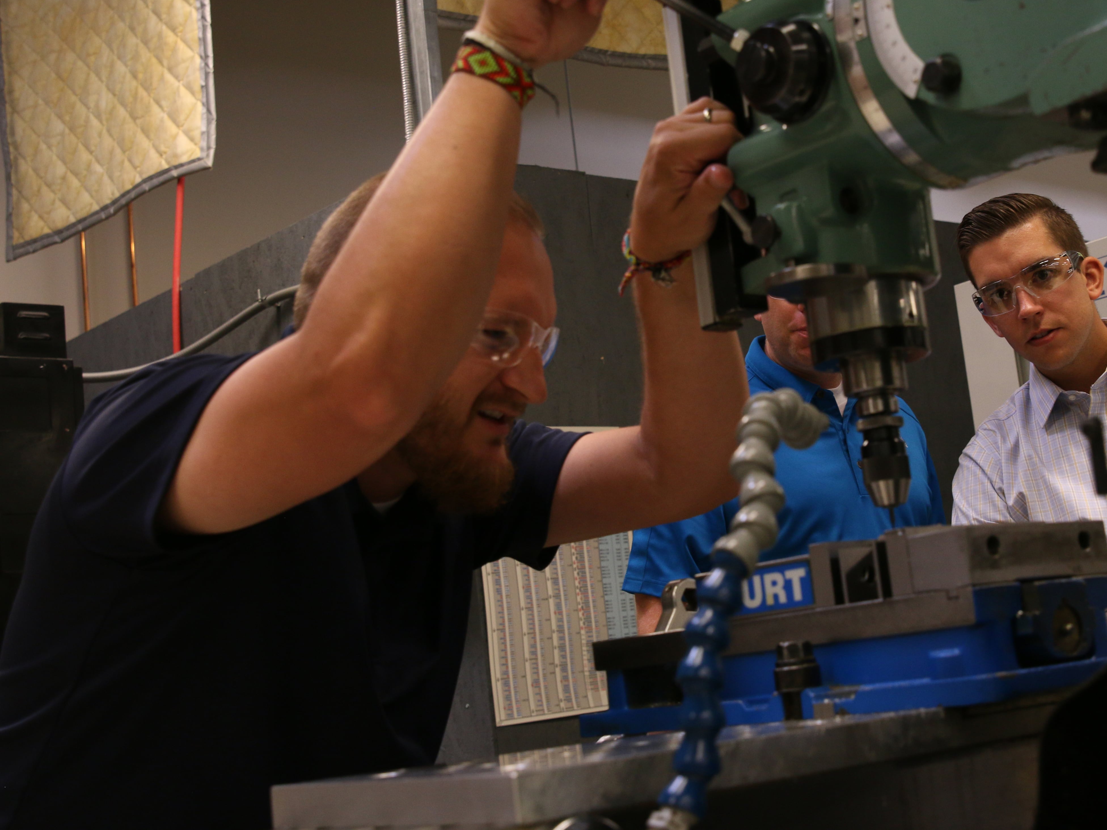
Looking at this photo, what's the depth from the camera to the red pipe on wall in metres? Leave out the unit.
3.32
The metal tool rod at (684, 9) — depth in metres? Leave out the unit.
1.41
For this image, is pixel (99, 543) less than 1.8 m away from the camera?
Yes.
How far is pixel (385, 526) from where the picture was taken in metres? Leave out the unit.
1.68
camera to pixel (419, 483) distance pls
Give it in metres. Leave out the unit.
1.69
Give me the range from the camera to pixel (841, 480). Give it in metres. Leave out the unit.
2.55
